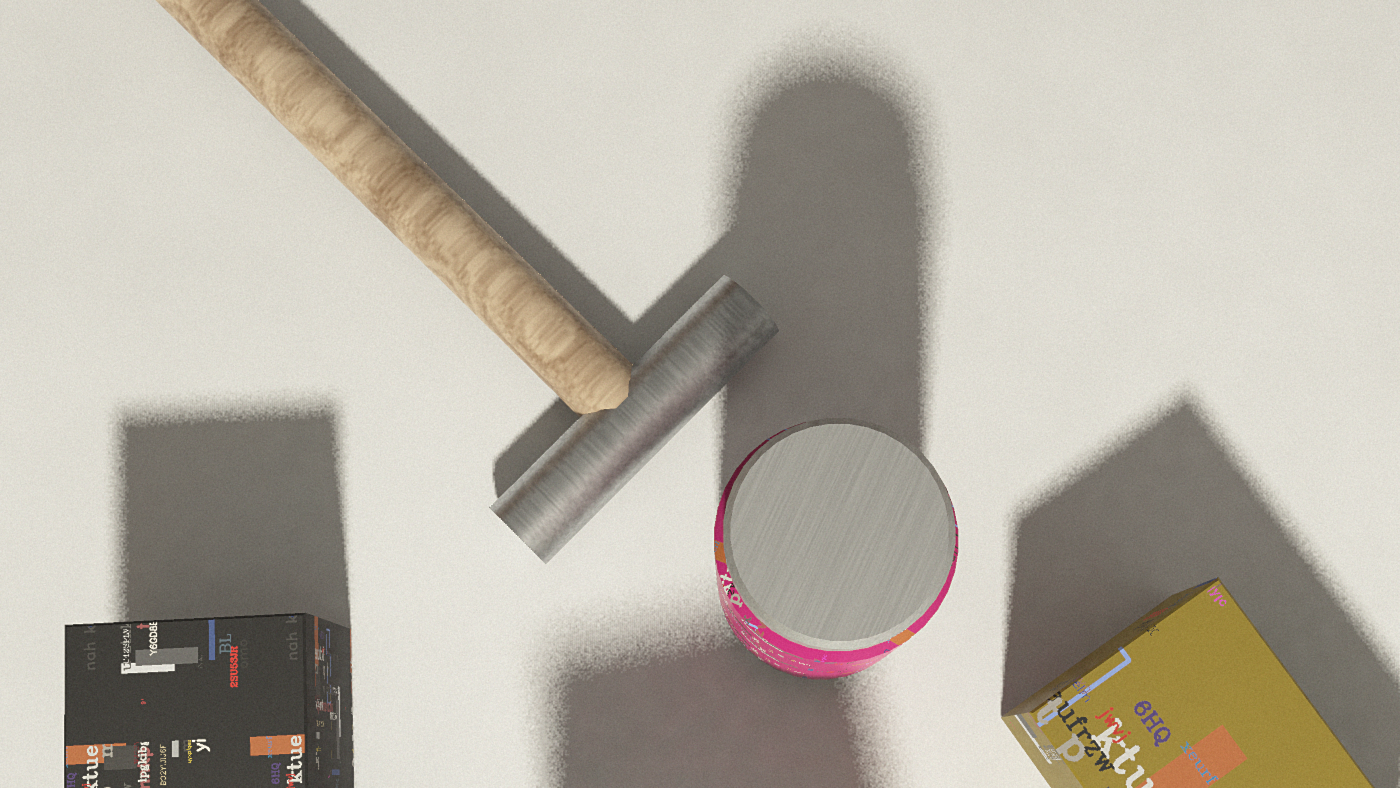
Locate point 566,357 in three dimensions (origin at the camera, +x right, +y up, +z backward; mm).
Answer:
(-44, 12, -694)

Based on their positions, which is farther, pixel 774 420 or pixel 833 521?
pixel 774 420

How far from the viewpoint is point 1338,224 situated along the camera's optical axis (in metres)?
0.72

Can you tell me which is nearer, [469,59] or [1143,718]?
[1143,718]

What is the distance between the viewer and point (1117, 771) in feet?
2.05

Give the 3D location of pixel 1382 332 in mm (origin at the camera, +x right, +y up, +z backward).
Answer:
(232, 21, -717)

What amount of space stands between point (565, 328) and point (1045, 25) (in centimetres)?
20.2

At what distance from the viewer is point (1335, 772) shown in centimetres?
62.4

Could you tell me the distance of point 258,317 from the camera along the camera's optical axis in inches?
28.52

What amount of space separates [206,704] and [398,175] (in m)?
0.19

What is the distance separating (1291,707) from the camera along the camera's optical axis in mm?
627

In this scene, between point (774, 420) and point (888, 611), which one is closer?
point (888, 611)

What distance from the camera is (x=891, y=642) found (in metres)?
0.58

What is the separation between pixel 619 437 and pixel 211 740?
16.1 centimetres

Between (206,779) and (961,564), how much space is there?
254mm

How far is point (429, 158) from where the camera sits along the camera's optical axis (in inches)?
28.87

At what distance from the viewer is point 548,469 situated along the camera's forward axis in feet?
2.26
